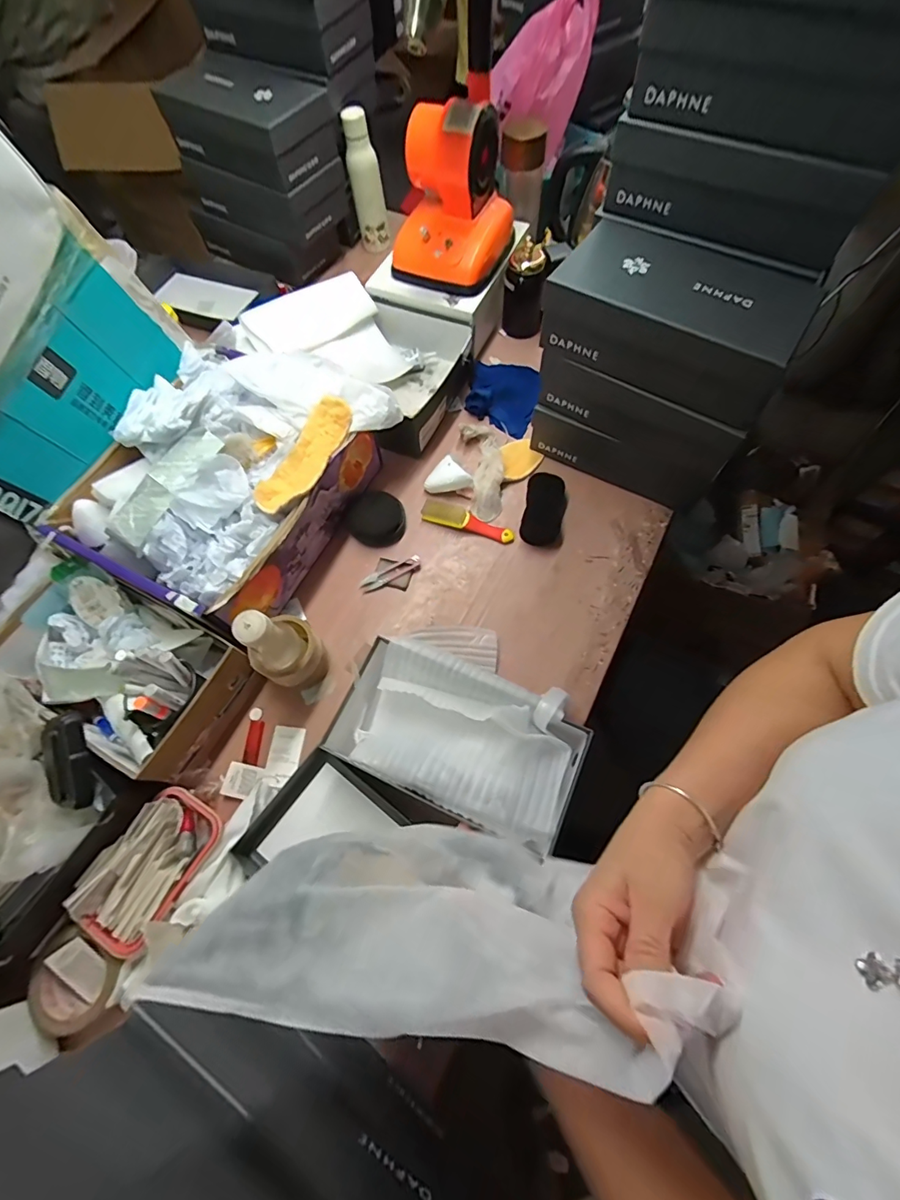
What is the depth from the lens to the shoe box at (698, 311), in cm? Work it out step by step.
Edges: (561, 263), (788, 360)
True size across the view ≈ 32.6 cm
Size in the image = √((788 − 561)² + (360 − 263)²) = 247 px
Focal length ≈ 470 px
Distance from the camera = focal length × true size ÷ size in the image = 470 × 32.6 ÷ 247 = 62.0 cm
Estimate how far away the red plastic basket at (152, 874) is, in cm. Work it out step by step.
Edges: (204, 802), (90, 942)
True size across the view ≈ 21.5 cm
Size in the image = √((204 − 90)² + (942 − 802)²) = 181 px
Distance from the camera = focal length × true size ÷ size in the image = 470 × 21.5 ÷ 181 = 55.8 cm
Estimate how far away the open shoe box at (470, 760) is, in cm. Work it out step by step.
Edges: (349, 690), (573, 782)
True size across the view ≈ 31.4 cm
Size in the image = √((573 − 349)² + (782 − 690)²) = 242 px
Distance from the camera = focal length × true size ÷ size in the image = 470 × 31.4 ÷ 242 = 61.0 cm
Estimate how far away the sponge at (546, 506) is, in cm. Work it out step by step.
Edges: (550, 473), (538, 548)
True size across the view ≈ 12.6 cm
Size in the image = √((550 − 538)² + (548 − 473)²) = 76 px
Distance from the camera = focal length × true size ÷ size in the image = 470 × 12.6 ÷ 76 = 77.9 cm
